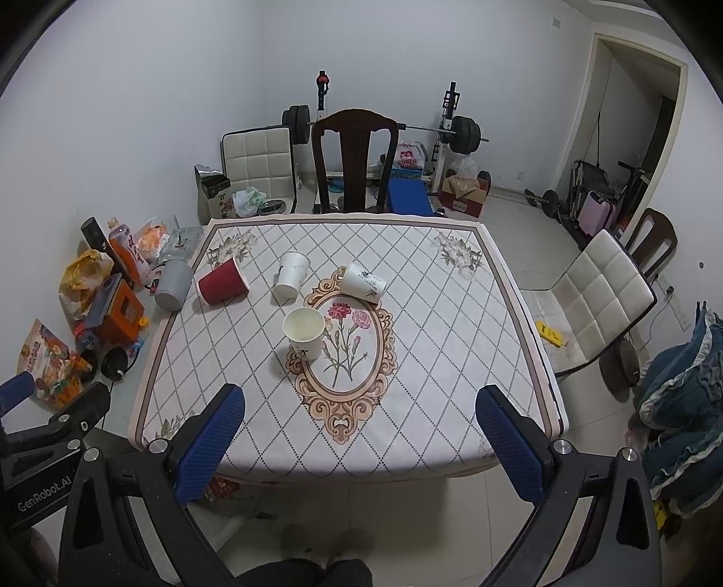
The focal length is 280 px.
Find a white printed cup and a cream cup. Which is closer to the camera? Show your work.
White printed cup: at (363, 283), depth ≈ 59.0 cm
Cream cup: at (304, 332), depth ≈ 48.1 cm
Compare the depths: 48.1 < 59.0
Answer: cream cup
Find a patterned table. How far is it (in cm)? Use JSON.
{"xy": [452, 361], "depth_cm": 54.2}
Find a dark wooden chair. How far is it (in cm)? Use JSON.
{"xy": [355, 163], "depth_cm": 127.1}
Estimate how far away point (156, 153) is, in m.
0.720
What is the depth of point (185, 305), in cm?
60.1
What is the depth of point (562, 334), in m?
0.945
